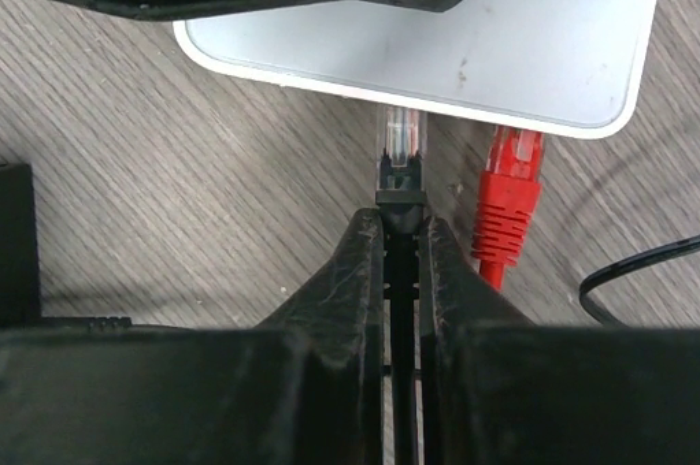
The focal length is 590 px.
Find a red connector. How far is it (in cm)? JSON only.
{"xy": [511, 190], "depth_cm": 14.0}
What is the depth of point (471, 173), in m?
0.156
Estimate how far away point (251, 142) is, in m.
0.148
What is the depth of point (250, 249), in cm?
15.1
